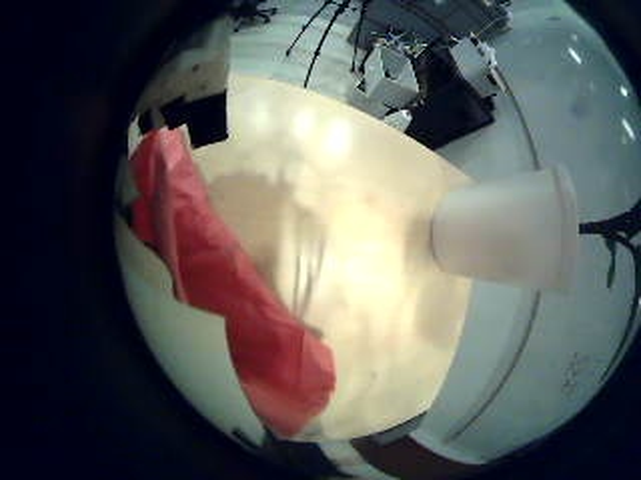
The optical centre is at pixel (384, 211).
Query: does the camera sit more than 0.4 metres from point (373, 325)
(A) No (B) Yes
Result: (A) No
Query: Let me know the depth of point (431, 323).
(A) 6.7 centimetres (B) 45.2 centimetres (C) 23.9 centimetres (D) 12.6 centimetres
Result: (C) 23.9 centimetres
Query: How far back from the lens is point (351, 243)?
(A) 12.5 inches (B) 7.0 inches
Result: (B) 7.0 inches
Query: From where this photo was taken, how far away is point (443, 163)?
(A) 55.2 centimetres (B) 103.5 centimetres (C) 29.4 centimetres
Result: (C) 29.4 centimetres
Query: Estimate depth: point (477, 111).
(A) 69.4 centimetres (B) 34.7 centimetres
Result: (A) 69.4 centimetres
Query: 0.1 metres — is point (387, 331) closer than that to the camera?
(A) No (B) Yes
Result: (A) No
